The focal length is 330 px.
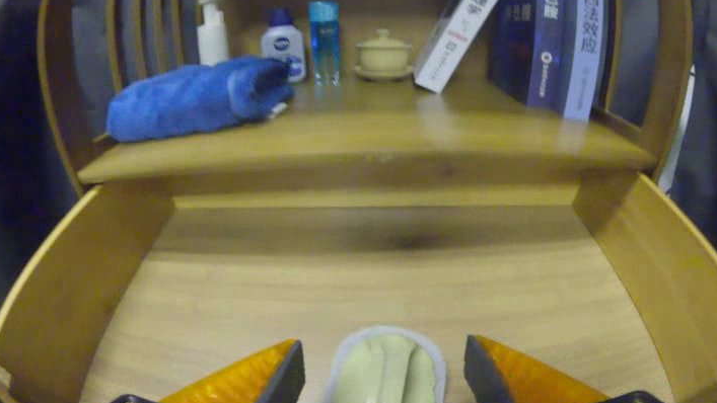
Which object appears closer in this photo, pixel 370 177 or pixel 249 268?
pixel 249 268

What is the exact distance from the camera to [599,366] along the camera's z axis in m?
0.170

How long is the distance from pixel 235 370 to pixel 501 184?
322 millimetres

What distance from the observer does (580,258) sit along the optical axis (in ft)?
0.892

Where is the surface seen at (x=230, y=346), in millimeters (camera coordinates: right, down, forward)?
(-97, 121, 211)

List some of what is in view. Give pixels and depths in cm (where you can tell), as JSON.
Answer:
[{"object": "wooden drawer", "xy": [65, 299]}, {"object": "rolled blue towel", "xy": [197, 98], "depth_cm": 24.4}, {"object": "blue bottle", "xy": [325, 38], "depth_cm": 39.2}, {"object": "small white bottle", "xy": [284, 44], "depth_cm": 40.4}, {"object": "countertop", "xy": [379, 137], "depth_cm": 24.4}, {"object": "white pump bottle", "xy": [212, 30], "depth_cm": 36.8}]

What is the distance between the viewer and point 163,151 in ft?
0.805

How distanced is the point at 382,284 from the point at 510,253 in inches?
5.03

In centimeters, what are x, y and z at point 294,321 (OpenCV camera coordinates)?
(-5.0, 10.3, 23.3)

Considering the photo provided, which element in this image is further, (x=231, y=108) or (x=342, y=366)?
(x=231, y=108)

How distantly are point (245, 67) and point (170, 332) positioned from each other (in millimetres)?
264

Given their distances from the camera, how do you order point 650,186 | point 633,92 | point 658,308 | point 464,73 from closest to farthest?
1. point 658,308
2. point 650,186
3. point 633,92
4. point 464,73

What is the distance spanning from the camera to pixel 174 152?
9.51 inches

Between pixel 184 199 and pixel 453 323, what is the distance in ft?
1.083

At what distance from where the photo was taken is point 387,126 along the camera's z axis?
10.48 inches

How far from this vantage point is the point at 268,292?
0.848ft

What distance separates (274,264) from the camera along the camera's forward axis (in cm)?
28.5

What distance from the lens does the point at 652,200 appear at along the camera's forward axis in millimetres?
203
